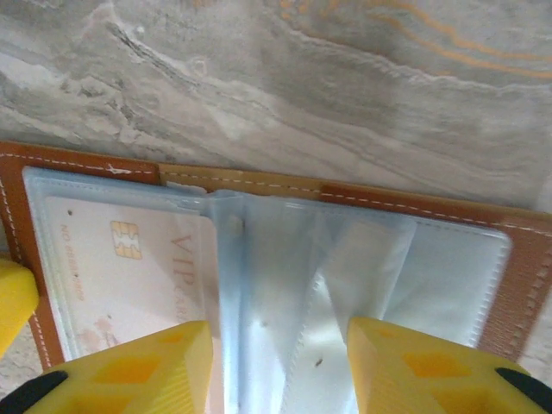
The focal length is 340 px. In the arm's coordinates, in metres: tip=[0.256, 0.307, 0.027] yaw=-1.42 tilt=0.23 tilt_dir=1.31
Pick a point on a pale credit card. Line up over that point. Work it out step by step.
Pale credit card: pixel (130, 260)
Where the gripper would land: (287, 313)
Error right in the picture ~ -0.047 m
Error up in the picture ~ 0.015 m
Picture right, in the arm's axes = (cos(yaw), sin(yaw)) = (cos(-1.42), sin(-1.42)) = (0.150, -0.989)
Picture up, in the arm's axes = (-sin(yaw), cos(yaw)) = (0.989, 0.150)
Move = error right * picture right + error up * picture up = -0.047 * (0.150, -0.989) + 0.015 * (0.989, 0.150) = (0.008, 0.049) m
New position = tip + move = (0.256, 0.307) + (0.008, 0.049) = (0.264, 0.356) m
Distance to move = sqrt(0.008**2 + 0.049**2) = 0.050 m
Lined up already (within 0.02 m)? 0.050 >= 0.02, so no
